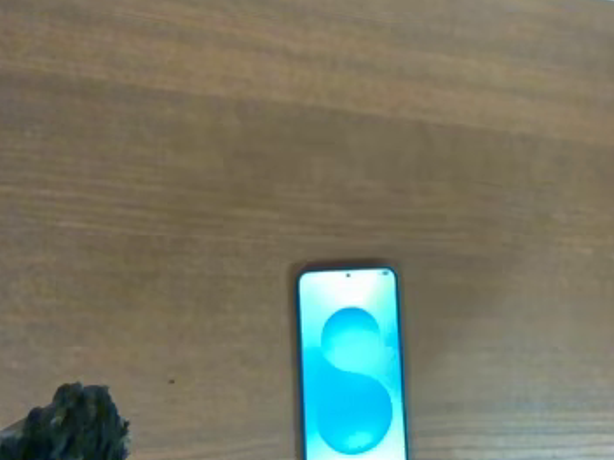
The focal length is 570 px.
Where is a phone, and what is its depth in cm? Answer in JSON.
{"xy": [349, 335], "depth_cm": 40.8}
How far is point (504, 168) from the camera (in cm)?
48.3
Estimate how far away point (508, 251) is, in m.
0.47
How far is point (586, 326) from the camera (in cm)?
48.8
